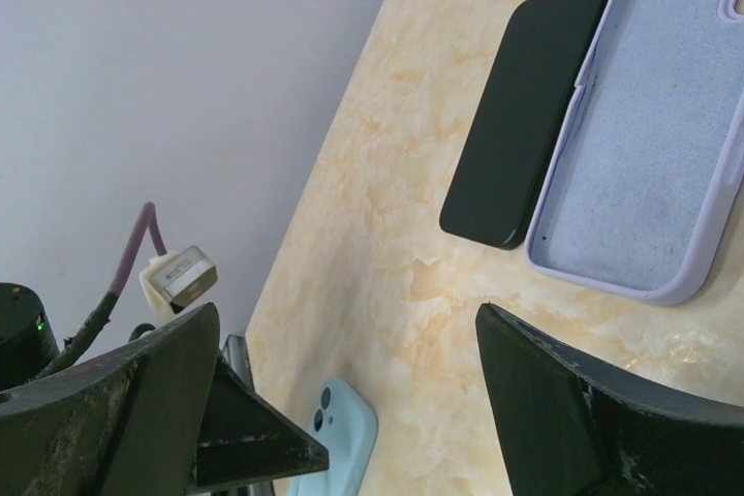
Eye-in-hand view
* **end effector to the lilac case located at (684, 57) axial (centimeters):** 9.0
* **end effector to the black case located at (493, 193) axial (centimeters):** 10.1
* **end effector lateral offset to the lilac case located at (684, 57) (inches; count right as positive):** 5.2
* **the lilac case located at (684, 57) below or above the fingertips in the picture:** above
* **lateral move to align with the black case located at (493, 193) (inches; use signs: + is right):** 3.0
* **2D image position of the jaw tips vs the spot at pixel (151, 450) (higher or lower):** higher
